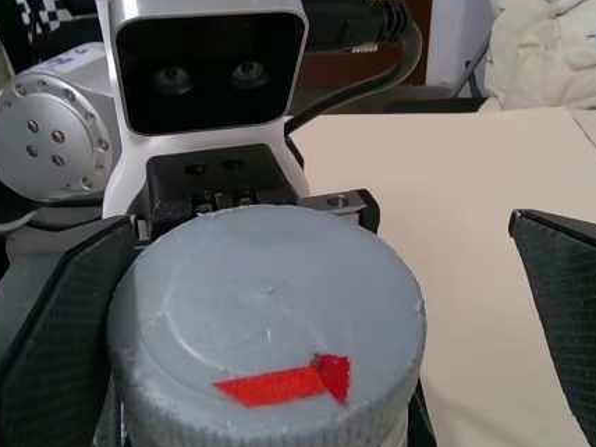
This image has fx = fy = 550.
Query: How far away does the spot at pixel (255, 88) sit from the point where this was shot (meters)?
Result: approximately 0.139 meters
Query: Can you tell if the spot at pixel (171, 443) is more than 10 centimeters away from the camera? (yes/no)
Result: no
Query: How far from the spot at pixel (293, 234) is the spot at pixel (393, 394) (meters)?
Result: approximately 0.031 meters
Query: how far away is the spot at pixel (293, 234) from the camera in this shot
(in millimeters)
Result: approximately 91 millimeters
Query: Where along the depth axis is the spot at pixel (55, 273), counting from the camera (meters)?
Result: approximately 0.067 meters
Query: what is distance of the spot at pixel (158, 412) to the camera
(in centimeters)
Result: approximately 7.0 centimeters
